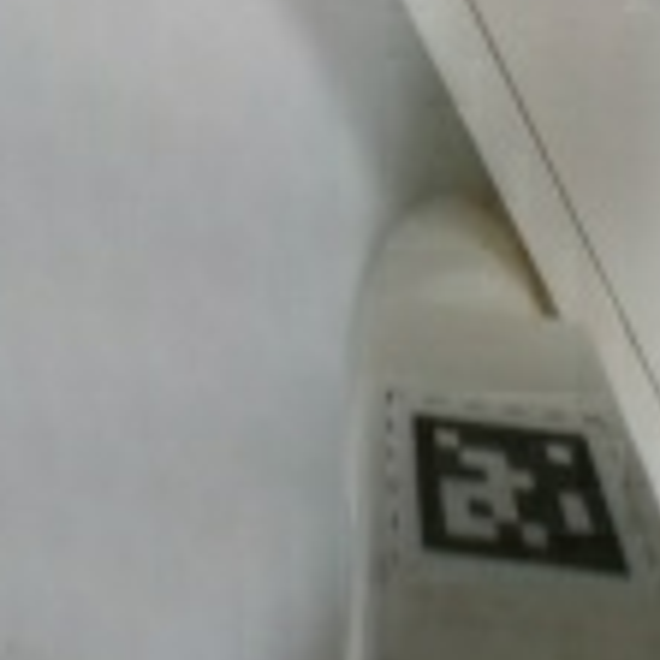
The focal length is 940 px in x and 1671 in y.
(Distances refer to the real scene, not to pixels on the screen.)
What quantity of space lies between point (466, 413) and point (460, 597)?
27mm

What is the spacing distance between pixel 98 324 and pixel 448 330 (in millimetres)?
66

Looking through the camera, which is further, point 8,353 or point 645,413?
point 8,353

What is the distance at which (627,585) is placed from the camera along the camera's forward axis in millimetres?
87

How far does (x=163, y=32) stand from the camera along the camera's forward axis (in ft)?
0.506

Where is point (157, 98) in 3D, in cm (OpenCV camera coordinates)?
(-2.7, -2.1, 15.6)

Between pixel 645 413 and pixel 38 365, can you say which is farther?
pixel 38 365

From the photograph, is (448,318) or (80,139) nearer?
(448,318)

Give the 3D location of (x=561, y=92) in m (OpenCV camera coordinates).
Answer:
(0.032, -0.019, 0.129)

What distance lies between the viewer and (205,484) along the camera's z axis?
16.7cm

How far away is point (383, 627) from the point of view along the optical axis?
80 millimetres

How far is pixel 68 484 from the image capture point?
0.551ft

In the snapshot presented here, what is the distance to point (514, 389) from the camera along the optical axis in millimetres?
115

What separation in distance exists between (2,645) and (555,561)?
4.60 inches

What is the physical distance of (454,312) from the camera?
130mm

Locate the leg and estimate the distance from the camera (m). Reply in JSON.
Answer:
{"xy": [514, 573], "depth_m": 0.087}

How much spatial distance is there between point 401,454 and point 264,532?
0.072 metres

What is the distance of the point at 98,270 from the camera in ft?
0.530
